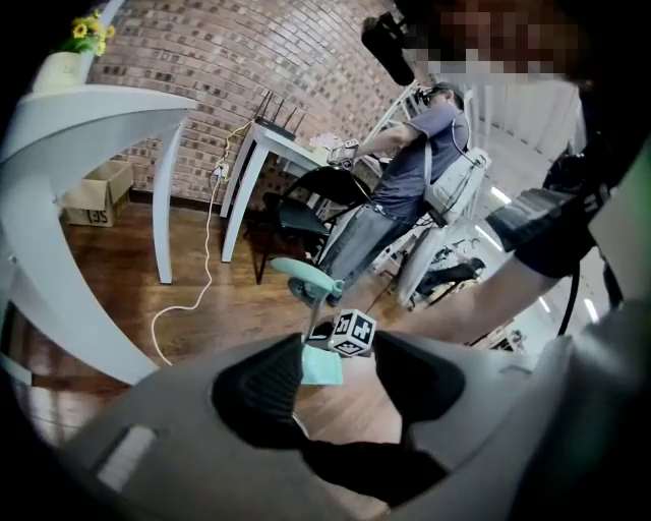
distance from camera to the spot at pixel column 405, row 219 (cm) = 61
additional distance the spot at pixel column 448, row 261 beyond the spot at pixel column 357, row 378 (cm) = 73
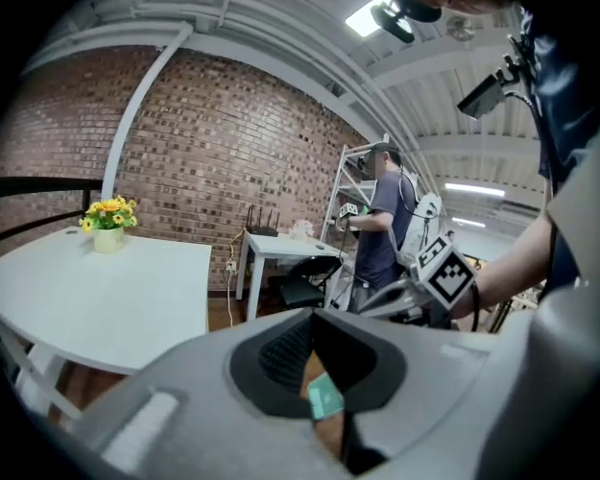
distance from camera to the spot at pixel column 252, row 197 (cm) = 121
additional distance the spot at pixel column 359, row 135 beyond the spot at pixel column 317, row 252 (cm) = 59
